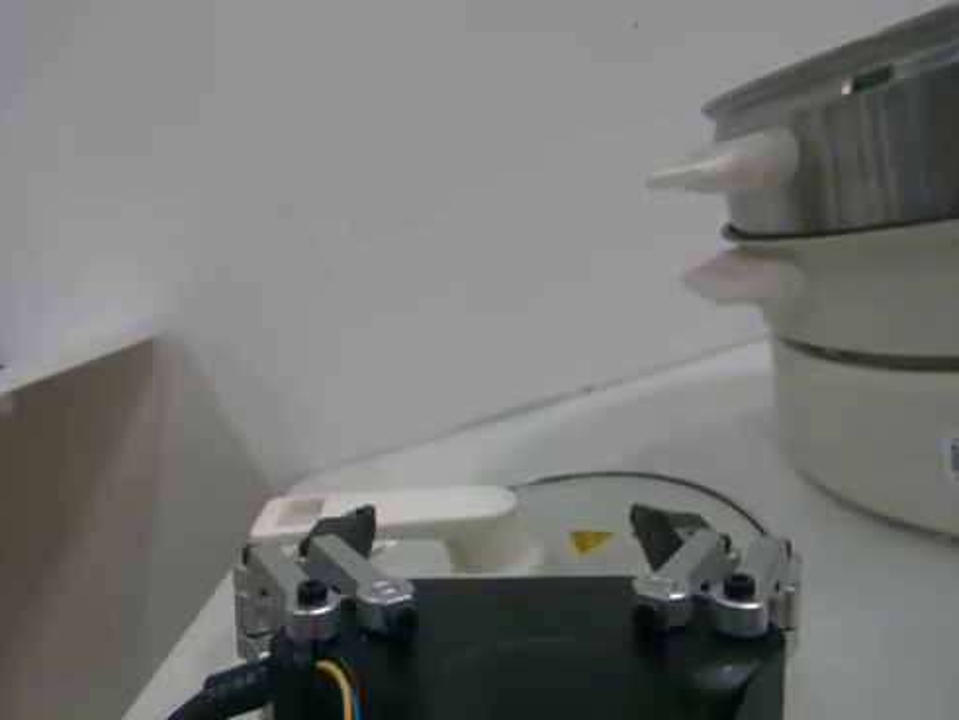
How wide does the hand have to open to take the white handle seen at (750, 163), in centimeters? 2.5 cm
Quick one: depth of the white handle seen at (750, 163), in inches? 11.2 in
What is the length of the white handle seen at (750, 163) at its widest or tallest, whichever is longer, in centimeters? 7.7 cm
